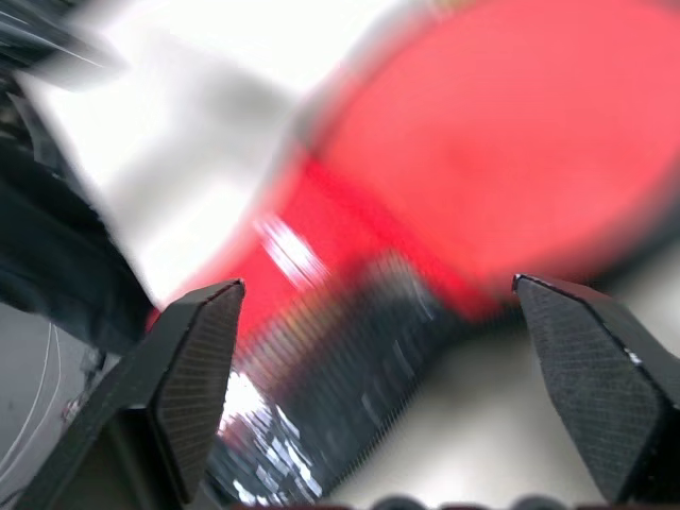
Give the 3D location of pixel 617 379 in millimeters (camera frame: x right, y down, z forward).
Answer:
(45, 20, 66)

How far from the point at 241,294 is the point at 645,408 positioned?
0.266 ft

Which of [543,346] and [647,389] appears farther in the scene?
[543,346]

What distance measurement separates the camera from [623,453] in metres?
0.065

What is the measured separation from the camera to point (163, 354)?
6.6cm

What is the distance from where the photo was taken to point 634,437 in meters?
0.062

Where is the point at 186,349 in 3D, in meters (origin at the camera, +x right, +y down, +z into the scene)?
(-0.024, 0.015, 0.068)

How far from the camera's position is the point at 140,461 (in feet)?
0.199

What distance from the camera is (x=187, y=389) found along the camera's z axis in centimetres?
6.8

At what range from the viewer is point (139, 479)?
61 millimetres

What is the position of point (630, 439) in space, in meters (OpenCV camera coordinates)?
(0.045, 0.028, 0.063)

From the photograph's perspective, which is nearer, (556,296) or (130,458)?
(130,458)

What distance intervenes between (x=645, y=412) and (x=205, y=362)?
0.071 meters

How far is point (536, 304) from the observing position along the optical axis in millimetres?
95

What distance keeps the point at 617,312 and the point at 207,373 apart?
75mm

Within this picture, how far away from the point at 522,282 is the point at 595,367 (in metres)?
0.033

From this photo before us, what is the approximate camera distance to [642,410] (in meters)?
0.061

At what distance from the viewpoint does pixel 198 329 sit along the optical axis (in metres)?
0.074

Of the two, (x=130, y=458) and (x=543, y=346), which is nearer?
(x=130, y=458)

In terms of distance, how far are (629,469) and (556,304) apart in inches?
1.24
